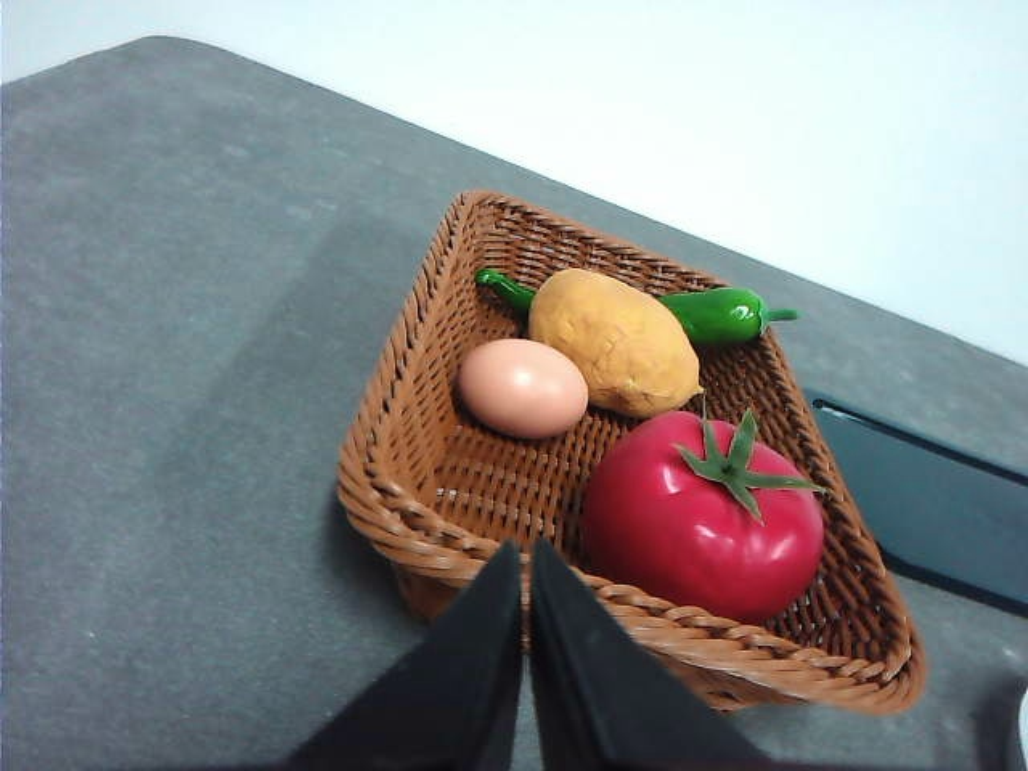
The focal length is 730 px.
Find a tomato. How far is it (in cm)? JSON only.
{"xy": [702, 516], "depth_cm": 23.6}
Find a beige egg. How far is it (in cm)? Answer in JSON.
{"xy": [522, 387], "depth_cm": 31.1}
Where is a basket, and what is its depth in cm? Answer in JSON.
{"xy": [423, 383], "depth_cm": 27.2}
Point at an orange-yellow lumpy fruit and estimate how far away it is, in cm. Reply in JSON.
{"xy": [619, 341], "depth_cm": 34.5}
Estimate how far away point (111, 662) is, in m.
0.201
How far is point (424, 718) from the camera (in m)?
0.074
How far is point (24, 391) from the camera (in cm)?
26.4
